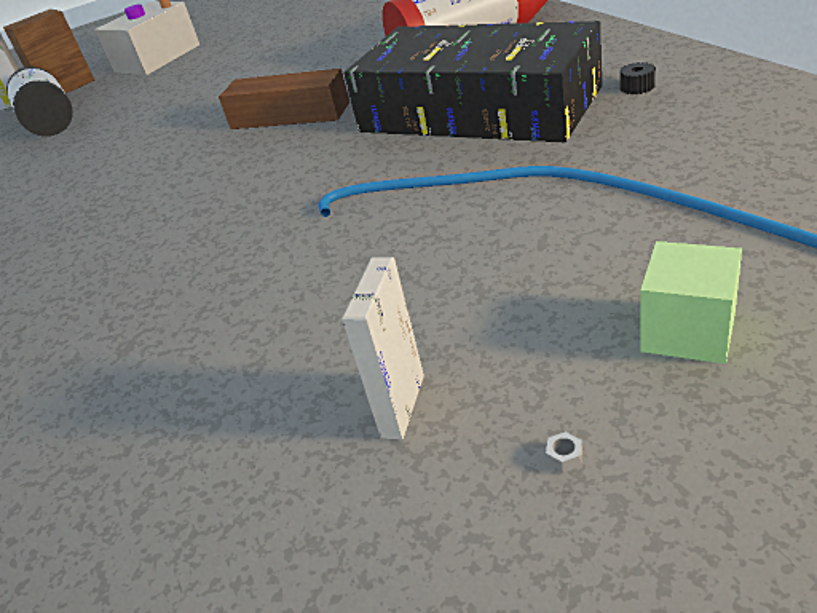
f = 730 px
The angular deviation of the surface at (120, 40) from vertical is 0°.
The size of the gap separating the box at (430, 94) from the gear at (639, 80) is 0.5in.
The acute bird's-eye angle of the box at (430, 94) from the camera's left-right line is 27°.
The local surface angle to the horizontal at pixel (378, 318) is 90°.
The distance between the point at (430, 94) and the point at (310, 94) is 4.5in.
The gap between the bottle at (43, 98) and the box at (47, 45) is 0.2in.
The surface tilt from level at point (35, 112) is 90°.
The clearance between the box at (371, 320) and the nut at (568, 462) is 2.4in.
